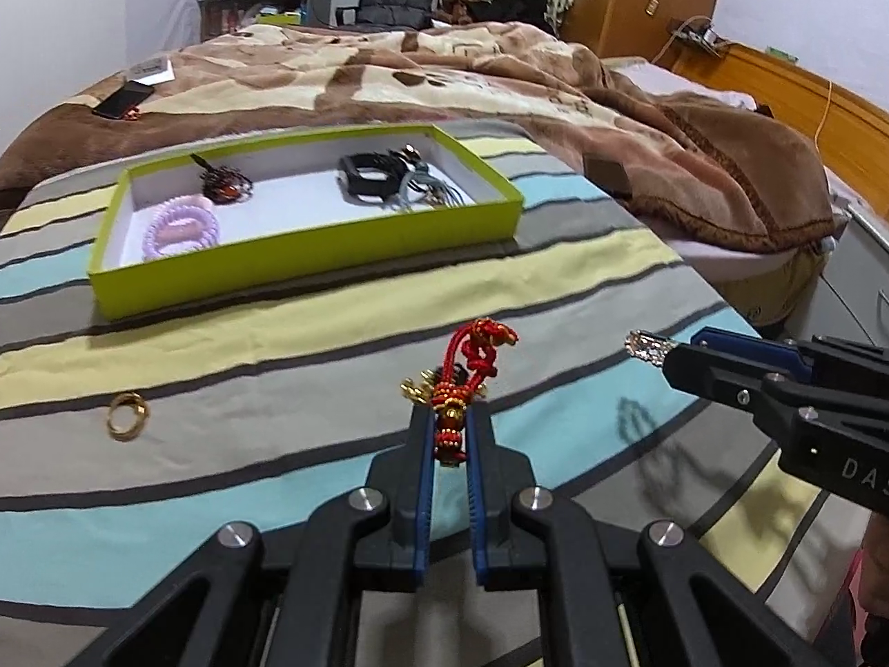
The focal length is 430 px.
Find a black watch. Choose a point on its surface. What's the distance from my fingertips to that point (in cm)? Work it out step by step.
Where the fingertips would meet: at (447, 416), depth ≈ 13.1 cm
Black watch: at (375, 163), depth ≈ 33.1 cm
Forward = object depth - fingertip depth = 33.1 - 13.1 = 20.0 cm
Right of the fingertips ≈ -5.9 cm
Down from the fingertips ≈ -15.2 cm
Straight-line distance = sqrt(forward^2 + right^2 + down^2) = sqrt(20.0^2 + (-5.9)^2 + (-15.2)^2) = 25.8 cm
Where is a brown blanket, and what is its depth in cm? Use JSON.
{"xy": [735, 179], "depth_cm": 68.1}
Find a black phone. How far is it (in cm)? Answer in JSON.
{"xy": [114, 107], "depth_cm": 57.0}
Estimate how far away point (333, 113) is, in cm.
63.2
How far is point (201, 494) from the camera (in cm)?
13.3
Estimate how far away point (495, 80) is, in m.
0.991
